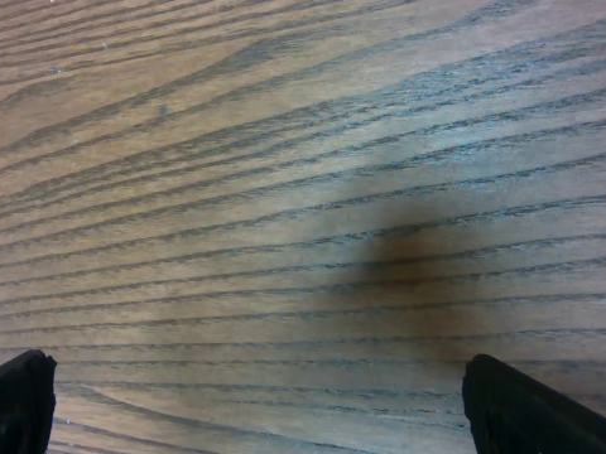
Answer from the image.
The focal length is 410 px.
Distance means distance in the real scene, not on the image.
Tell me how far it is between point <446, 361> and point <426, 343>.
0.007 metres
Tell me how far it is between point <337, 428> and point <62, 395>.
0.107 metres
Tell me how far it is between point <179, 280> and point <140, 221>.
0.026 metres
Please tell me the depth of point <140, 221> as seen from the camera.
0.143 metres
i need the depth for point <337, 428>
0.127 metres
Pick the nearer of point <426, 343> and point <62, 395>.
point <426, 343>
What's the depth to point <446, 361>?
0.120 metres
